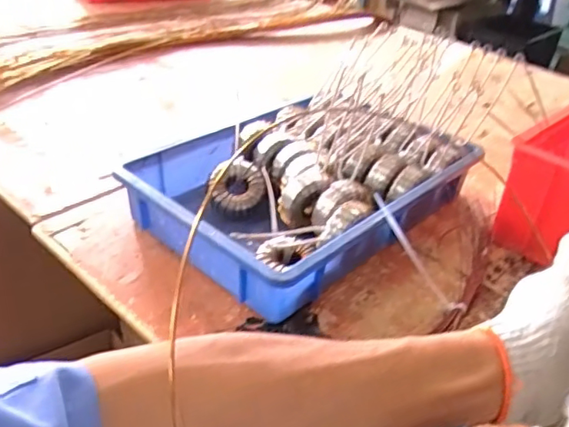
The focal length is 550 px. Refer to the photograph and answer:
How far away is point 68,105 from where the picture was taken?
3.277 ft

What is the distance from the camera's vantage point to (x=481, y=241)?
0.718m

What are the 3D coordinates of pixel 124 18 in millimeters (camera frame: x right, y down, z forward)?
(-425, -521, 1475)

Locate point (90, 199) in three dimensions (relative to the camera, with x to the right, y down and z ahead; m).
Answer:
(-0.263, -0.019, 0.749)

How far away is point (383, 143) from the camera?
772 mm

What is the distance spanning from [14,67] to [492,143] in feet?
2.973

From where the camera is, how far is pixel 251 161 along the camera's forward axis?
751 mm

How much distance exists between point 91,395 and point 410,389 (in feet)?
0.591

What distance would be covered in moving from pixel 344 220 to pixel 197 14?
1.086m

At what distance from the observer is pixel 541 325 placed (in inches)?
13.55

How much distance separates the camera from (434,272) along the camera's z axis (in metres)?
0.672

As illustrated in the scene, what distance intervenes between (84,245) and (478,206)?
0.533m

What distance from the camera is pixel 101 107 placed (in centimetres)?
102.0

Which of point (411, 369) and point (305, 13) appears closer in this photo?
point (411, 369)

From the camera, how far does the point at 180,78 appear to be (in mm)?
1154

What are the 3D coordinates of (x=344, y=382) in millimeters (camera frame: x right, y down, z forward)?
(34, 98, 320)

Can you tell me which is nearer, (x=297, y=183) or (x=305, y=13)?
(x=297, y=183)

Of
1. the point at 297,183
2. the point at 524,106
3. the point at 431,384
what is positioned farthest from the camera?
the point at 524,106

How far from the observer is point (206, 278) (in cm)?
63.3

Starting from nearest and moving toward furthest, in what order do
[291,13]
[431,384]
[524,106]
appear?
[431,384] → [524,106] → [291,13]

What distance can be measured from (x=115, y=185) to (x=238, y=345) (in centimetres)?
52.4

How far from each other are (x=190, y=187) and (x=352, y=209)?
0.260m

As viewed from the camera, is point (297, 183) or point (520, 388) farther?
point (297, 183)
